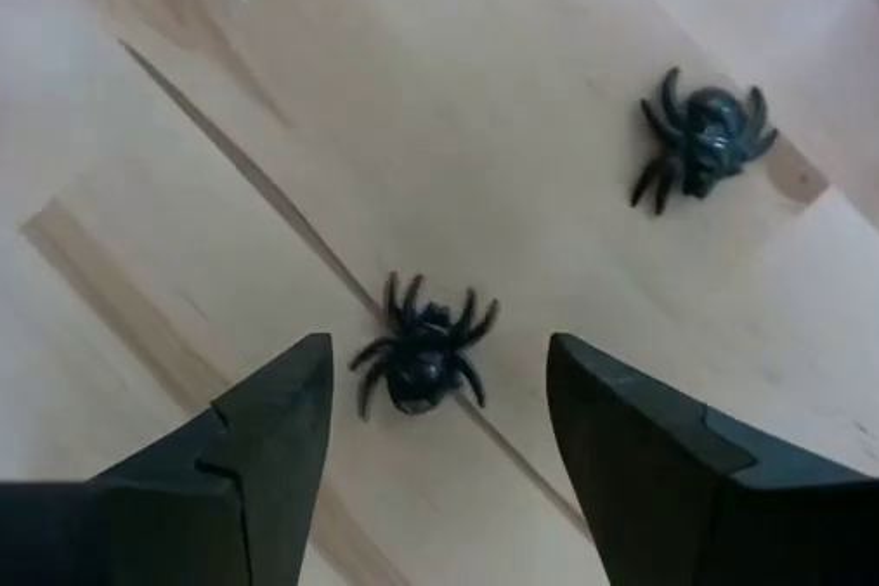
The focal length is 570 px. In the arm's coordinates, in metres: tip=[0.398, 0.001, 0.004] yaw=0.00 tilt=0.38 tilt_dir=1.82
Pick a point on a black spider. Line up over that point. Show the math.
Black spider: pixel (423, 352)
Going straight down, the gripper lands at: (450, 361)
Error right in the picture ~ -0.005 m
Error up in the picture ~ 0.002 m
Picture right, in the arm's axes = (cos(yaw), sin(yaw)) = (cos(0.00), sin(0.00)) = (1.000, 0.000)
Picture up, in the arm's axes = (-sin(yaw), cos(yaw)) = (0.000, 1.000)
Move = error right * picture right + error up * picture up = -0.005 * (1.000, 0.000) + 0.002 * (0.000, 1.000) = (-0.005, 0.002) m
Goal = tip + move = (0.398, 0.001) + (-0.005, 0.002) = (0.393, 0.003) m
Length of the move = sqrt((-0.005)**2 + 0.002**2) = 0.005 m
Lined up before moving (within 0.02 m)? 0.005 < 0.02, so yes
